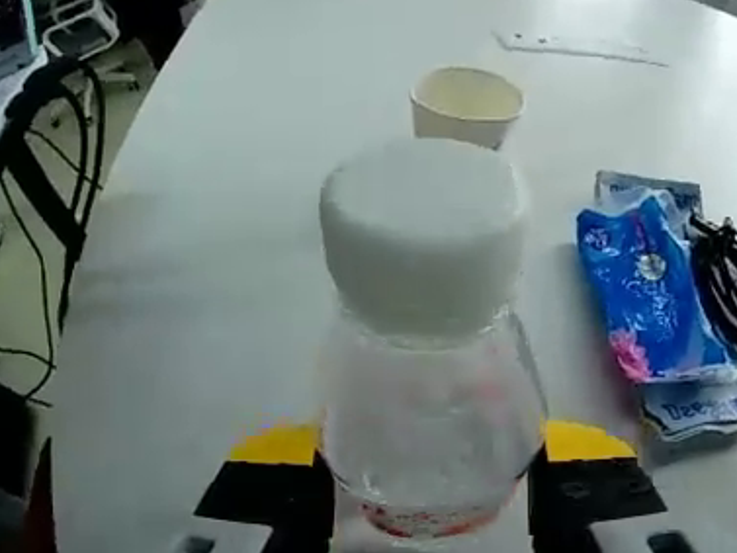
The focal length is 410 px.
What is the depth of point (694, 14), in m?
0.86
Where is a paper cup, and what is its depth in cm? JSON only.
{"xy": [472, 106], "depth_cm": 27.3}
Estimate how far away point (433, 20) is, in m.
0.52
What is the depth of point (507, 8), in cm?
57.8
